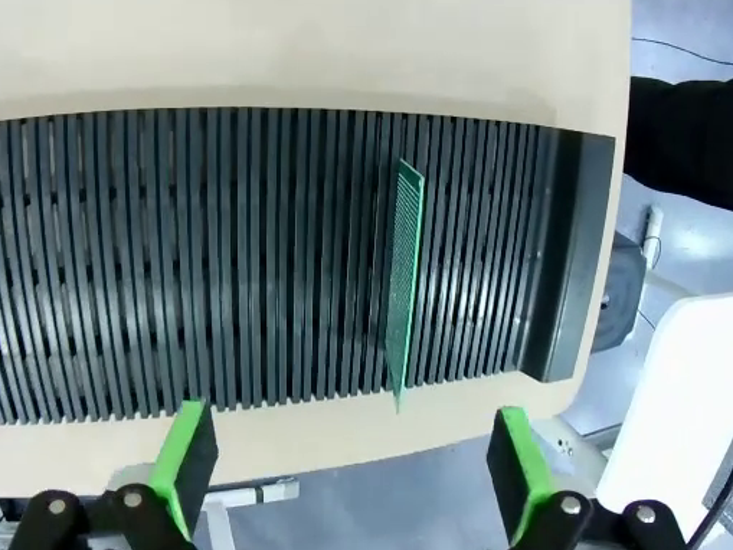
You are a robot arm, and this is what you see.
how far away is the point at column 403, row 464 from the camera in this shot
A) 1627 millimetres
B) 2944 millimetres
A
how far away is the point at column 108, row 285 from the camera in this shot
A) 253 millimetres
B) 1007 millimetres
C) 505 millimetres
A
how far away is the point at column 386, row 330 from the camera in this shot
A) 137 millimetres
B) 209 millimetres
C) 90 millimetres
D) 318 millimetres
D
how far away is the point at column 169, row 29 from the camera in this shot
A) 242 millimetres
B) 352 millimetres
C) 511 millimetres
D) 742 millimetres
A
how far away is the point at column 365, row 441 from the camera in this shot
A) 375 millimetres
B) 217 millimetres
A
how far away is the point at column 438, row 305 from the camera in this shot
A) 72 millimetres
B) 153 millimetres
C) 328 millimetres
C
